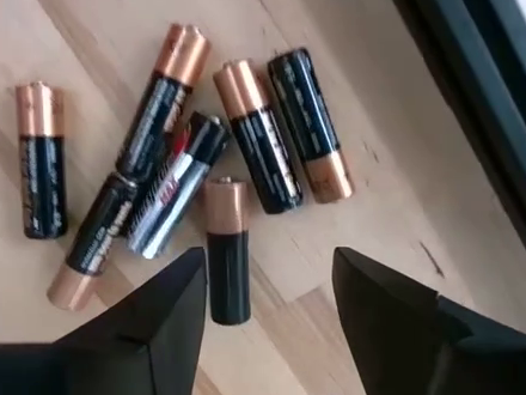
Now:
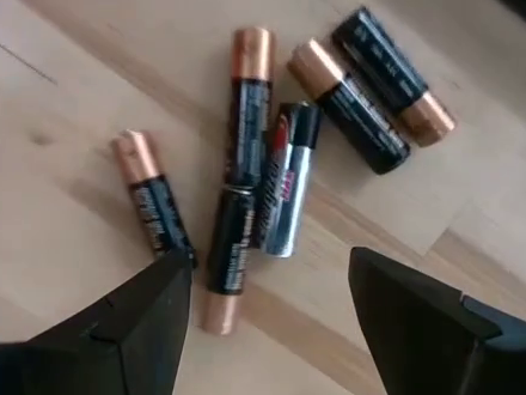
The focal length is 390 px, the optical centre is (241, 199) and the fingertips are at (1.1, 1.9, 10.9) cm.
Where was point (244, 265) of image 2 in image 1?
[106, 250]
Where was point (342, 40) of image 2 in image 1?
[274, 71]
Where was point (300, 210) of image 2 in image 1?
[176, 219]
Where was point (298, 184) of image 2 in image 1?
[180, 196]
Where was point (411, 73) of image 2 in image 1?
[327, 129]
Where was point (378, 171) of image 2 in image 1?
[267, 210]
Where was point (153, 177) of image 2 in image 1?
[47, 136]
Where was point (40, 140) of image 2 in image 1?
out of view
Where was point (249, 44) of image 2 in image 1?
[180, 44]
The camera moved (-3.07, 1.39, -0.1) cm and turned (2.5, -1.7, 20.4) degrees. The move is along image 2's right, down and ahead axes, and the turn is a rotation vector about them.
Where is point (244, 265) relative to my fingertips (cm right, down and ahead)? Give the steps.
Match in image 1: (106, 250)
Lens distortion: small
Without the rotation = (106, 250) rotated by (-2.5, 1.7, -20.4) degrees = (147, 309)
Shift in x = 147 - 244 = -97 px
Pixels from centre = 147 - 241 = -94 px
Depth = (focal length · move right - pixels from centre · move ahead) / shift = (390 · (-3.07) - (-94) · (-0.1)) / (-97) = (-1197.3 - 9.4) / (-97) = -1206.7 / (-97) = 12.4 cm
Right of the camera = (x - centre x) · depth / focal length = (244 - 241) · 12.4 / 390 = 0.1 cm
Down from the camera = (y - centre y) · depth / focal length = (265 - 199) · 12.4 / 390 = 2.1 cm
Offset = (right, down, depth) - fingertips = (0.1, 2.1, 12.4) - (1.1, 1.9, 10.9) = (-1.0, 0.2, 1.5) cm
Would the fingertips close on that exact spot? maybe
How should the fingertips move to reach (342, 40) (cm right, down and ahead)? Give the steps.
Match in image 1: (274, 71)
Lens distortion: small
Without the rotation = (274, 71) rotated by (-2.5, 1.7, -20.4) degrees = (242, 84)
Shift in x = 242 - 342 = -100 px
Pixels from centre = 242 - 241 = 1 px
Depth = (focal length · move right - pixels from centre · move ahead) / shift = (390 · (-3.07) - 1 · (-0.1)) / (-100) = (-1197.3 - (-0.1)) / (-100) = -1197.2 / (-100) = 12.0 cm
Right of the camera = (x - centre x) · depth / focal length = (342 - 241) · 12.0 / 390 = 3.1 cm
Down from the camera = (y - centre y) · depth / focal length = (40 - 199) · 12.0 / 390 = -4.9 cm
Offset = (right, down, depth) - fingertips = (3.1, -4.9, 12.0) - (1.1, 1.9, 10.9) = (2.0, -6.8, 1.1) cm
Would the fingertips close on that exact spot? no
